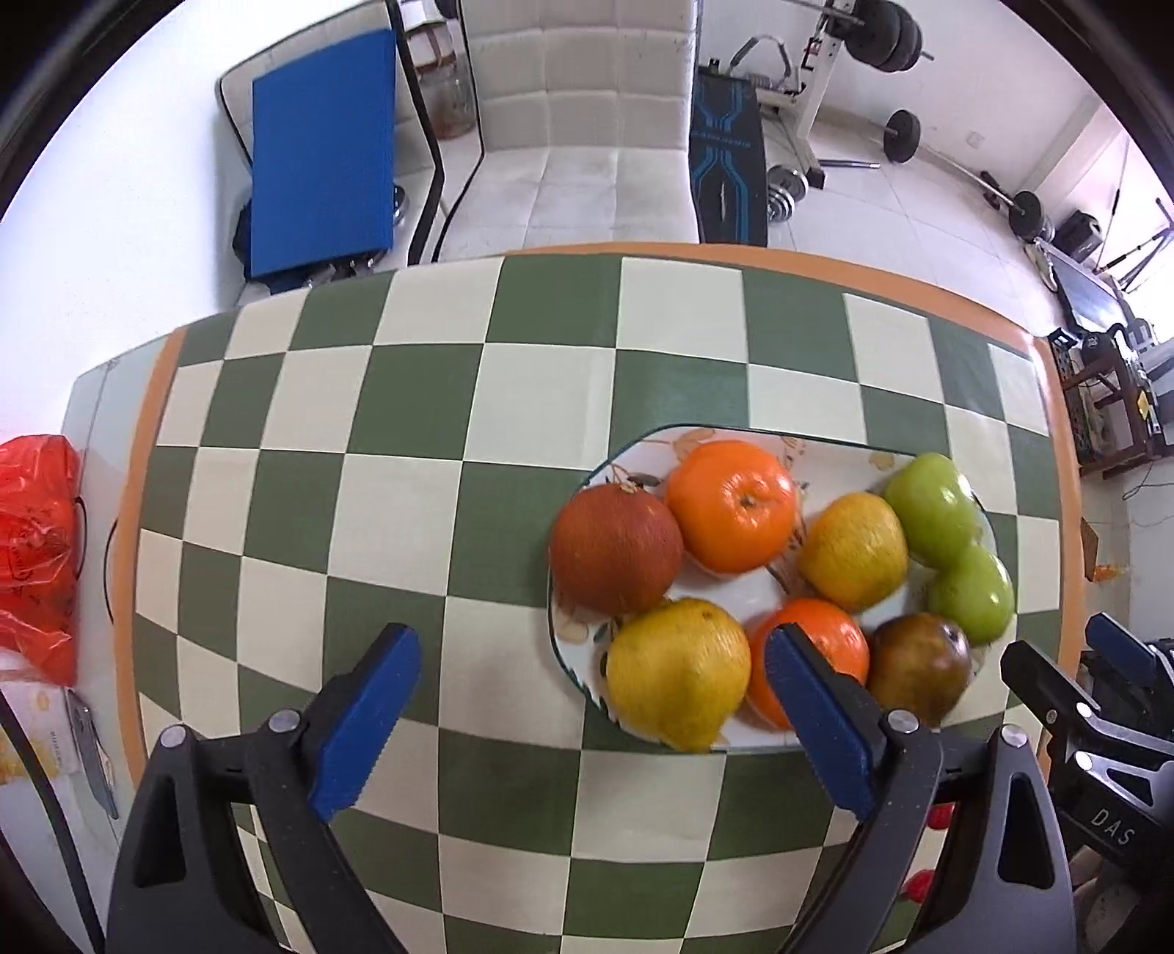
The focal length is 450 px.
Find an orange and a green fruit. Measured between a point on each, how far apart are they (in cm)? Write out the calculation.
Orange: at (731, 498), depth ≈ 17.7 cm
Green fruit: at (931, 498), depth ≈ 17.4 cm
Gap in the image plane ≈ 10.9 cm
Depth gap = 17.7 - 17.4 = 0.3 cm
Total distance = sqrt(gap in the image plane^2 + depth gap^2) = sqrt(10.9^2 + 0.3^2) = 10.9 cm
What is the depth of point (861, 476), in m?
0.215
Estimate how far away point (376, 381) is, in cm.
25.3
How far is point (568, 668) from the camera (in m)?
0.190
